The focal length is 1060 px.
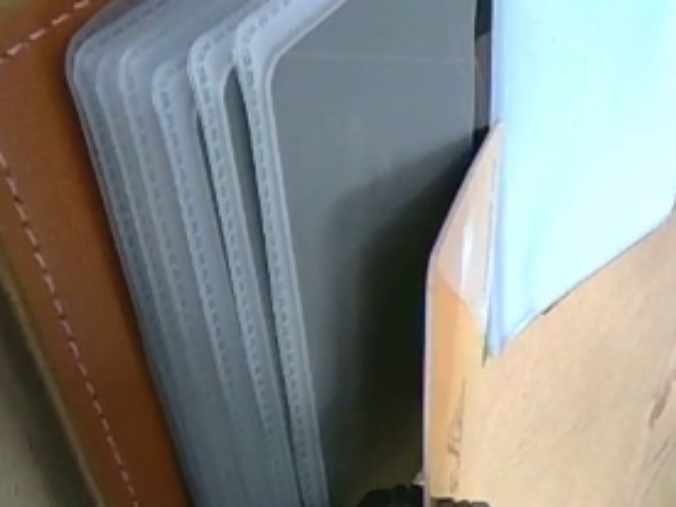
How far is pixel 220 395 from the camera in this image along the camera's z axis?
0.401ft

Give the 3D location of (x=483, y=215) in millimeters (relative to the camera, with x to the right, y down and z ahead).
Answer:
(22, -6, 157)

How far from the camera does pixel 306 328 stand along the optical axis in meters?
0.121

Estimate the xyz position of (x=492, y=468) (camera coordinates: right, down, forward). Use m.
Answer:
(0.037, 0.051, 0.244)

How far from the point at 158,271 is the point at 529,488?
0.596 feet

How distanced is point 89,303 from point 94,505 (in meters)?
0.037

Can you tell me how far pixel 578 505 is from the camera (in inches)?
12.30

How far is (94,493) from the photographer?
0.126 metres

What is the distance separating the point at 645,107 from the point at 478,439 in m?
0.083

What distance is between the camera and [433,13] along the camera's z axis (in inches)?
5.20

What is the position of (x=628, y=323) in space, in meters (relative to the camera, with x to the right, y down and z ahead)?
(0.082, 0.020, 0.290)

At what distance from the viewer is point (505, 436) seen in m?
0.242

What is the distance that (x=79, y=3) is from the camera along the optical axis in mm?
104

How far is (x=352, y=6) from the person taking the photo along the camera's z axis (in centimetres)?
11.6

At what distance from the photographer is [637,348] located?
0.303 metres

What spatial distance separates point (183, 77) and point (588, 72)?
0.290 ft
